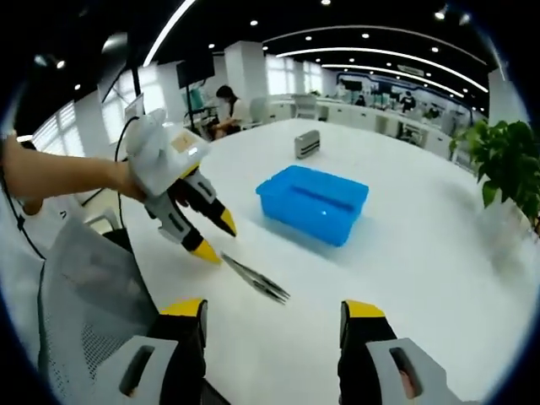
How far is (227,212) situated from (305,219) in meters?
0.116

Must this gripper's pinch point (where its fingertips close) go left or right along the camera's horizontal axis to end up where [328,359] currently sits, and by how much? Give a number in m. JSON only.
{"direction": "right", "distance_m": 0.055}

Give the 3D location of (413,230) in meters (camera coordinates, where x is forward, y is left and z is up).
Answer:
(0.256, -0.266, -0.026)

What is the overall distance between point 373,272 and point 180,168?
26.4 centimetres

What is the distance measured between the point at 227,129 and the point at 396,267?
2.282 meters

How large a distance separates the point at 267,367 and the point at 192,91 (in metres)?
2.103

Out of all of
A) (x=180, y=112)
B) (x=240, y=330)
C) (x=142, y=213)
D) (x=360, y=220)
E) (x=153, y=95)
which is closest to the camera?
(x=240, y=330)

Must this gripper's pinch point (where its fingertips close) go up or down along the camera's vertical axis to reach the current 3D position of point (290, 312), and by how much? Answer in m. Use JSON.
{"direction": "down", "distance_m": 0.049}

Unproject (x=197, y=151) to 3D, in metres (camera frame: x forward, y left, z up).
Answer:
(0.156, 0.072, 0.064)

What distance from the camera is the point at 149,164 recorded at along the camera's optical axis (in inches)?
5.17

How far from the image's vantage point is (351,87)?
384.3cm

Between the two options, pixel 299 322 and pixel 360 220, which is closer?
pixel 299 322

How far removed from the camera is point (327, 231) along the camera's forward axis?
0.810 ft

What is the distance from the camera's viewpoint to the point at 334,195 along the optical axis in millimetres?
329

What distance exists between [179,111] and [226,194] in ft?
14.372

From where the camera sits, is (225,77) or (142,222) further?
(225,77)

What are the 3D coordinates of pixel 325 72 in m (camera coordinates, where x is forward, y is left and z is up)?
(4.257, -1.770, 4.795)

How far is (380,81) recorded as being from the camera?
312.0 cm

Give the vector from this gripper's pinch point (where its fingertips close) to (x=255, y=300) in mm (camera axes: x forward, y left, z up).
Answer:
(76, 24, -41)

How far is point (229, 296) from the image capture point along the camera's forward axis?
0.680 feet

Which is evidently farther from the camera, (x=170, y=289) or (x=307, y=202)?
(x=307, y=202)

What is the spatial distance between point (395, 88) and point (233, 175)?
5.330 meters

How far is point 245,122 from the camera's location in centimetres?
207.4

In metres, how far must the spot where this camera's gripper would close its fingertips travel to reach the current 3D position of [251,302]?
0.091

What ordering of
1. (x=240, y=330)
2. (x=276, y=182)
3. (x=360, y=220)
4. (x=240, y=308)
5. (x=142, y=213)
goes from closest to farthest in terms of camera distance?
(x=240, y=330), (x=240, y=308), (x=360, y=220), (x=276, y=182), (x=142, y=213)

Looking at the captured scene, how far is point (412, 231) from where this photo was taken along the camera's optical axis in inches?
10.07

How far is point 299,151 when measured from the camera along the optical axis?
50.2 cm
